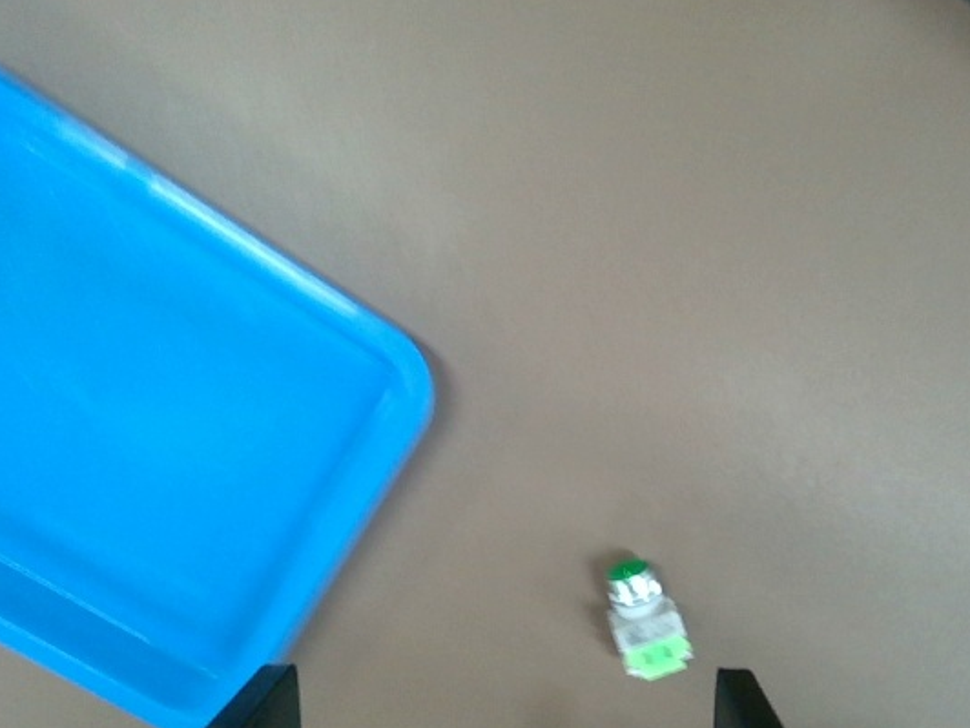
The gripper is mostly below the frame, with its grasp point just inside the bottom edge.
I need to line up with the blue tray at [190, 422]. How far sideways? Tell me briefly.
193 millimeters left, approximately.

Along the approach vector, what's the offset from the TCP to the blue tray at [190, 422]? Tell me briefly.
Around 236 millimeters to go.

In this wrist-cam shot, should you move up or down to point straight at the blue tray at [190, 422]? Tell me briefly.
Up, in its own frame.

